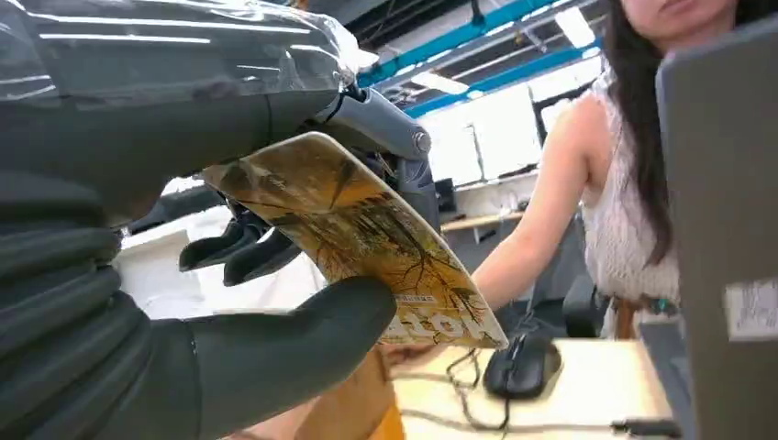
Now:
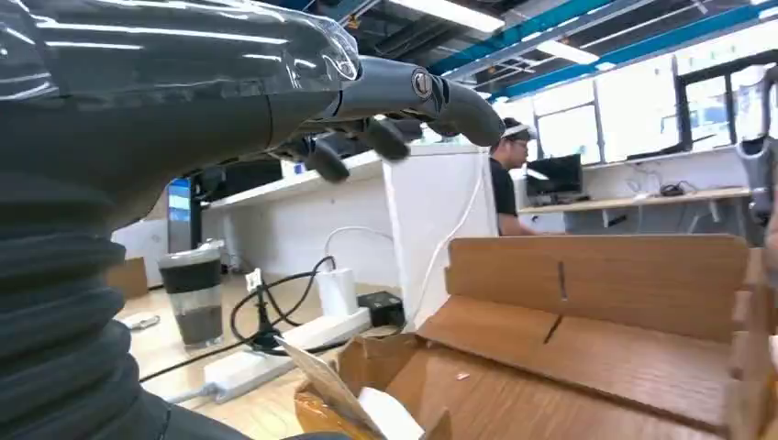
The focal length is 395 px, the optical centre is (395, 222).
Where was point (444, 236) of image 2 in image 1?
[269, 285]
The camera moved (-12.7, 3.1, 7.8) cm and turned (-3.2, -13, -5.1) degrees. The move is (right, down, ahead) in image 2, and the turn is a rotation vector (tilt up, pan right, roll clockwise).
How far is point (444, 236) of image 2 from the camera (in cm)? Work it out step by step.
In image 1: (269, 285)
Lens distortion: small
With the camera's turn undone = (269, 285) rotated by (3.2, 13, 5.1) degrees = (359, 253)
Disparity in x = 359 - 444 = -85 px
Pixels from centre = 359 - 395 = -36 px
Depth = (focal length * move right - pixels from centre * move ahead) / disparity = (395 * (-12.7) - (-36) * 7.8) / (-85) = (-5016.5 - (-280.8)) / (-85) = -4735.7 / (-85) = 55.7 cm
